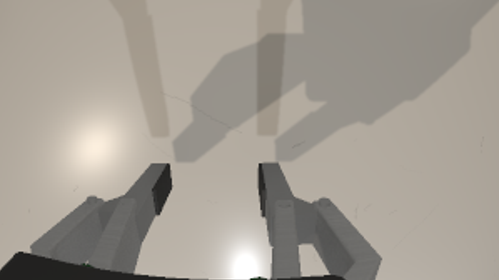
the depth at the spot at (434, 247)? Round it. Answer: 0.18 metres
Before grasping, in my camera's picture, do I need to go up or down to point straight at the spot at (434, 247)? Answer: Down
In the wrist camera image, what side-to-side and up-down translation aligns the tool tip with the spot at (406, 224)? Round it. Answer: Right: 0.14 metres; down: 0.05 metres
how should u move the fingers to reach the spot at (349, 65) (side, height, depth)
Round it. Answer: Right: 0.07 metres; up: 0.06 metres; forward: 0.01 metres
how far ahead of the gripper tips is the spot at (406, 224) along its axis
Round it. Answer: 0.02 metres
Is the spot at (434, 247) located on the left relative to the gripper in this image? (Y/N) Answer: N
